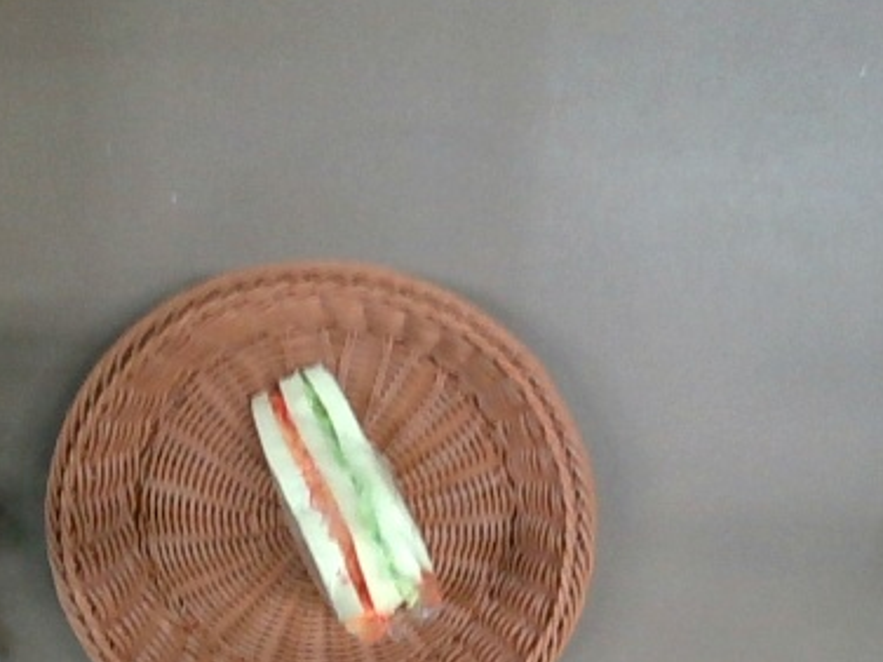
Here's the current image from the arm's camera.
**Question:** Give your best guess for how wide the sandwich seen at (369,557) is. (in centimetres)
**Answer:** 5.4 centimetres.

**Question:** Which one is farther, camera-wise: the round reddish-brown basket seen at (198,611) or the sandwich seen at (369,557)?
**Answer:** The round reddish-brown basket.

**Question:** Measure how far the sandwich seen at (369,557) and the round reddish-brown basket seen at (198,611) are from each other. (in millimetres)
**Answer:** 160 millimetres.

